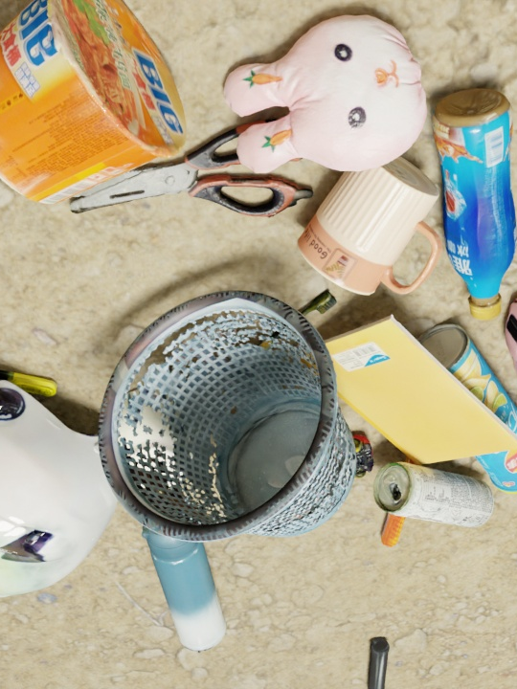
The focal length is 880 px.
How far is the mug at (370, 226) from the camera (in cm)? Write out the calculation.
Edges: (297, 243), (441, 243)
Physical span parallel to the image plane ~ 12.5 cm
Span in the image = 441 - 297 = 144 px
Depth = focal length * physical span / span in the image = 880 * 12.5 / 144 = 76.4 cm
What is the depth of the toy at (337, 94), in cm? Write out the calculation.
Edges: (224, 93), (425, 93)
Physical span parallel to the image plane ~ 16.2 cm
Span in the image = 425 - 224 = 201 px
Depth = focal length * physical span / span in the image = 880 * 16.2 / 201 = 70.9 cm
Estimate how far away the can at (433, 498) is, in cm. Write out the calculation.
Edges: (373, 484), (493, 508)
Physical span parallel to the image plane ~ 13.7 cm
Span in the image = sqrt((493 - 373)**2 + (508 - 484)**2) = 122 px
Depth = focal length * physical span / span in the image = 880 * 13.7 / 122 = 98.8 cm
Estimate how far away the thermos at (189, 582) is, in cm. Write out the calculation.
Edges: (163, 535), (203, 650)
Physical span parallel to the image plane ~ 14.7 cm
Span in the image = sqrt((203 - 163)**2 + (650 - 535)**2) = 122 px
Depth = focal length * physical span / span in the image = 880 * 14.7 / 122 = 106.0 cm
